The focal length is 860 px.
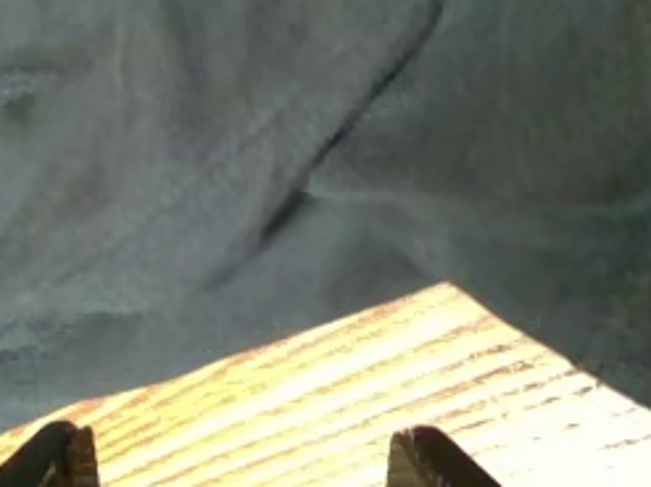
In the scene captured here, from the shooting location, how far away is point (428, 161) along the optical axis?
14.0cm

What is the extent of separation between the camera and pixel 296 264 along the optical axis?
0.530 feet

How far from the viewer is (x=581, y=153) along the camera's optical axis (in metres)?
0.130

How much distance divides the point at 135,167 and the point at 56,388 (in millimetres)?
62

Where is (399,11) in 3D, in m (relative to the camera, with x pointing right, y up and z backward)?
(0.012, 0.037, -0.136)

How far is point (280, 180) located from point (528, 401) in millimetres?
58

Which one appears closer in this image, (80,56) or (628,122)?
(628,122)

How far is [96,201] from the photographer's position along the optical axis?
0.174 metres

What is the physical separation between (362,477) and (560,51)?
0.305 feet

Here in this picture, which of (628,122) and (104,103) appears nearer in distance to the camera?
(628,122)

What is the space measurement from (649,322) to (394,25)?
0.060 meters

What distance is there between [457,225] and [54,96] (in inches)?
3.38

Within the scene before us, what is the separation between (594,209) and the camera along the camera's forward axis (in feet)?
0.434

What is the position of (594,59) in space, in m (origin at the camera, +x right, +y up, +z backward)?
(0.039, 0.027, -0.126)

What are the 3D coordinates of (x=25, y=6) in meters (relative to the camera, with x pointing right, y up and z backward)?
(-0.061, 0.048, -0.164)

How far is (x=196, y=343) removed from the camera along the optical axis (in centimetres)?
17.8

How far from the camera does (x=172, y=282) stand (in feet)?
0.560

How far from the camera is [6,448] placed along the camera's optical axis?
0.703 ft

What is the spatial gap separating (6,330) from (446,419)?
101mm

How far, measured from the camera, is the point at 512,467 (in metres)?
0.163

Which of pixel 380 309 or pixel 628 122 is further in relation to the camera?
pixel 380 309
